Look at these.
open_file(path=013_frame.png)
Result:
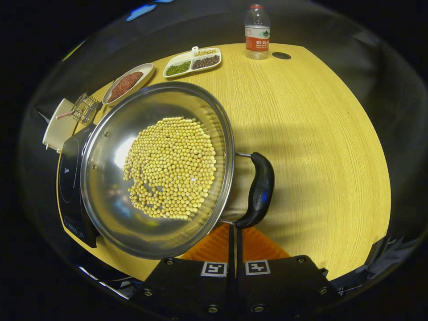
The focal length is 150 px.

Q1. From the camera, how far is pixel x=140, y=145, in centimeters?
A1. 23.2 cm

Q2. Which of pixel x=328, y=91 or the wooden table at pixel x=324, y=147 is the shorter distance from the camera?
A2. the wooden table at pixel x=324, y=147

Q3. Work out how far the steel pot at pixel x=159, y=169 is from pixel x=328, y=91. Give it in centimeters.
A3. 38.5 cm

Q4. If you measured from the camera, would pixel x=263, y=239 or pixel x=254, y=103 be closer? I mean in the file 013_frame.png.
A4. pixel x=263, y=239

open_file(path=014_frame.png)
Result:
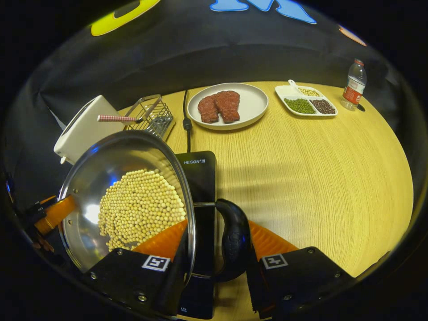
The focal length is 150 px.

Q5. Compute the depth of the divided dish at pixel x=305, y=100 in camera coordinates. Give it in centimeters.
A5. 29.4 cm

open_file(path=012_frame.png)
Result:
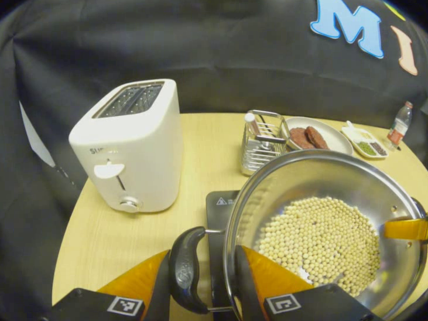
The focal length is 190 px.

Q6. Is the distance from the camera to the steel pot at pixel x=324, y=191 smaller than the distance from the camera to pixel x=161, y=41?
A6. yes

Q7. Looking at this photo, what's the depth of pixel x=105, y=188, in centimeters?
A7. 21.2 cm

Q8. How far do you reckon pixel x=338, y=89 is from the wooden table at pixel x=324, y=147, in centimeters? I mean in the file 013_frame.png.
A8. 22.0 cm

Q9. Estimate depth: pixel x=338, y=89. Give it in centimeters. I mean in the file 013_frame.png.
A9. 20.2 cm

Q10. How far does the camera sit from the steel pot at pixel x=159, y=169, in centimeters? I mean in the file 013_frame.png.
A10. 20.9 cm

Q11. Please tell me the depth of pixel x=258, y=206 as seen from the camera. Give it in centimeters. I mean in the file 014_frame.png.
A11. 20.3 cm

